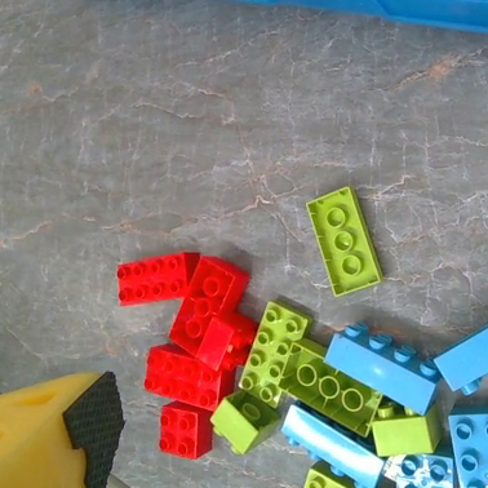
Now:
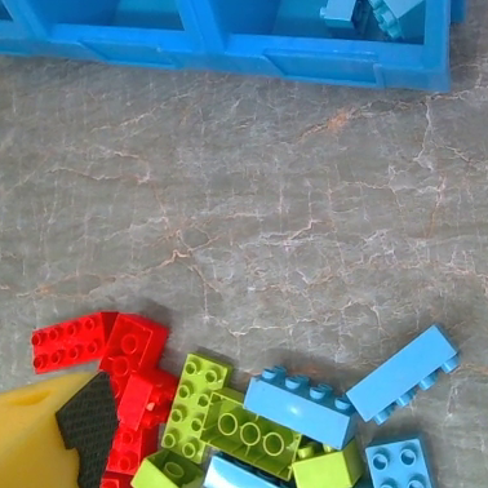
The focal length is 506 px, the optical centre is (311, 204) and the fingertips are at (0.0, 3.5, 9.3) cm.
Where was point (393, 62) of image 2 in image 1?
out of view
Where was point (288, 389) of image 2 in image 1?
[372, 349]
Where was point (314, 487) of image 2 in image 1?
[392, 447]
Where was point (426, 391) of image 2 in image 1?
out of view
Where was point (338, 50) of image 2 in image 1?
out of view
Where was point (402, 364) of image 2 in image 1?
out of view
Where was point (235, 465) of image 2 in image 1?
[312, 415]
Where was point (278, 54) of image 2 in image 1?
out of view
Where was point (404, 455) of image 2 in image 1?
out of view
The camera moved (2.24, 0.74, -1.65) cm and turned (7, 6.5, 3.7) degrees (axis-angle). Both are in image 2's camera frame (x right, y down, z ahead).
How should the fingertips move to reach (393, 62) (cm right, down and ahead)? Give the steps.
Same point in image 1: out of view, so can't triangulate
Estimated depth ~ 28.7 cm
Right of the camera = (x - centre x) * depth / focal length = (393 - 311) * 28.7 / 506 = 4.7 cm
Down from the camera = (y - centre y) * depth / focal length = (62 - 204) * 28.7 / 506 = -8.1 cm
Offset = (right, down, depth) - fingertips = (4.7, -8.1, 28.7) - (0.0, 3.5, 9.3) = (4.7, -11.6, 19.4) cm
Would closing now pinch that exact spot? no
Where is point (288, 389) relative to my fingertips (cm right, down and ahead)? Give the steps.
Same point in image 1: (372, 349)
Lens distortion: small
Without the rotation = (372, 349) rotated by (-7, -6.5, -3.7) degrees = (327, 415)
Parallax in x = 327 - 288 = 39 px
Pixels from centre = 327 - 311 = 16 px
Depth = (focal length * move right - pixels from centre * move ahead) / parallax = (506 * 2.24 - 16 * (-1.65)) / 39 = (1133.44 - (-26.4)) / 39 = 1159.84 / 39 = 29.7 cm
Right of the camera = (x - centre x) * depth / focal length = (288 - 311) * 29.7 / 506 = -1.4 cm
Down from the camera = (y - centre y) * depth / focal length = (389 - 204) * 29.7 / 506 = 10.9 cm
Offset = (right, down, depth) - fingertips = (-1.4, 10.9, 29.7) - (0.0, 3.5, 9.3) = (-1.4, 7.4, 20.4) cm
Would closing now pinch that exact spot? no
